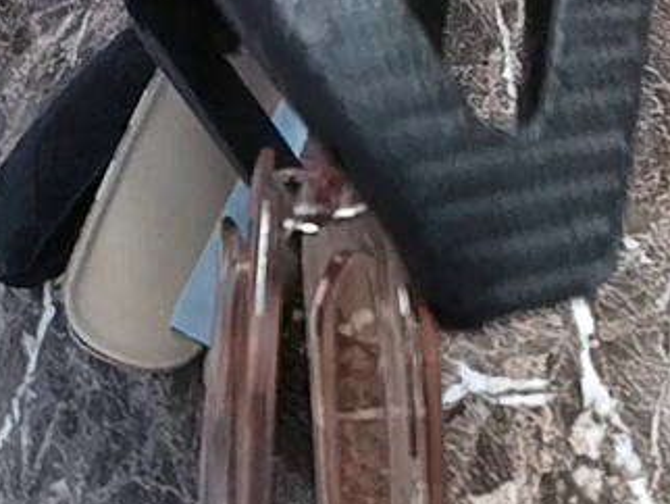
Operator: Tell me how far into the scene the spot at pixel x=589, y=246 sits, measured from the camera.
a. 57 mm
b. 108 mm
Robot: a.
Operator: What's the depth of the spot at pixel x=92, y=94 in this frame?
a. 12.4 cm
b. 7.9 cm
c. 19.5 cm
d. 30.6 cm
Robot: d.
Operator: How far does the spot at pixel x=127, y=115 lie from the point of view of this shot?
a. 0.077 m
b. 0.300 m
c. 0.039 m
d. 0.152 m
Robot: b.
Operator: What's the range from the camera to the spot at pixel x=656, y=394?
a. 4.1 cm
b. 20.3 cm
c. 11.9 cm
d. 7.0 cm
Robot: b.
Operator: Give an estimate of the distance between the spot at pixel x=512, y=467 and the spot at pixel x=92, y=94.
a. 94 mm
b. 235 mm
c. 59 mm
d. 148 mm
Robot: b.
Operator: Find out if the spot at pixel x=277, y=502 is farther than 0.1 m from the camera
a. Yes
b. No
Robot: a.
